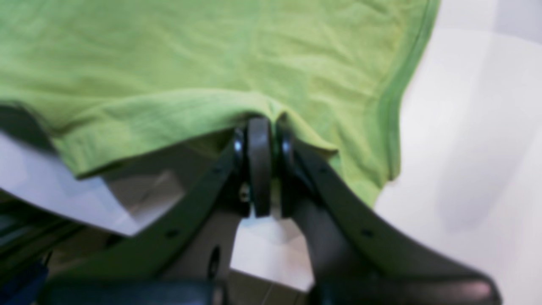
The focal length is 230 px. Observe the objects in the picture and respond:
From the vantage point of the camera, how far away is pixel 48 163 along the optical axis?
14.5 centimetres

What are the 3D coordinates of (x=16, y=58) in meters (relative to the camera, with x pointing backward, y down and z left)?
(-0.126, -0.053, 0.142)

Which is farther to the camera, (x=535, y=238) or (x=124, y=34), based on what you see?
(x=535, y=238)

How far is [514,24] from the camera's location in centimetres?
21.5

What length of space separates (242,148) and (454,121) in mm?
206

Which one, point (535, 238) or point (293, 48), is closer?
point (293, 48)

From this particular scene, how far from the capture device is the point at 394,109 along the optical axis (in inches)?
6.57

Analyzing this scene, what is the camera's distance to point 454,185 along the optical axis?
8.14 inches

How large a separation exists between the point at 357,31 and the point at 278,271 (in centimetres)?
18.8

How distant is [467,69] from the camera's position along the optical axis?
8.08 inches

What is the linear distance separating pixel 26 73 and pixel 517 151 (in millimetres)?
388

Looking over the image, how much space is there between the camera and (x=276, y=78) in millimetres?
156

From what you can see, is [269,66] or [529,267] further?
[529,267]

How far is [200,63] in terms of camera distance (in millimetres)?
149

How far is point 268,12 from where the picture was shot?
0.513 feet

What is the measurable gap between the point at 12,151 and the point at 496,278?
40.8 cm

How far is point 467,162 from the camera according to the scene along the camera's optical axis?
209 millimetres

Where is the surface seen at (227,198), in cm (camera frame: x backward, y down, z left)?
(-7.9, 1.5, 1.5)

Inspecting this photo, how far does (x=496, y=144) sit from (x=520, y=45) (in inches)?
3.88

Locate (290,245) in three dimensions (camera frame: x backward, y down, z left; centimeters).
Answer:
(-17.9, 7.2, -1.4)

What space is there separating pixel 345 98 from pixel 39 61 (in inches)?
7.41
